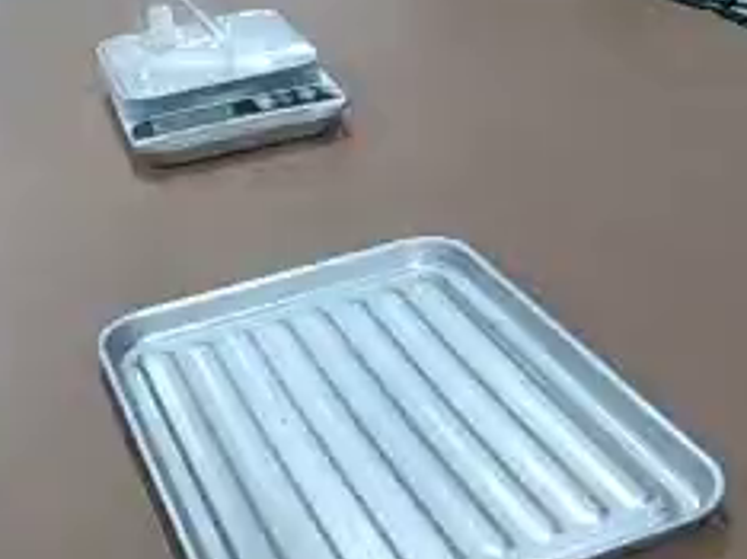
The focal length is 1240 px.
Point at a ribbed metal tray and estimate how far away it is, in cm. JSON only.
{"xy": [375, 436], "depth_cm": 52.4}
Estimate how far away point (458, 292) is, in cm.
61.7
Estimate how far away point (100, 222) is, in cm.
76.0
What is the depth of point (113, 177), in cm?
81.8
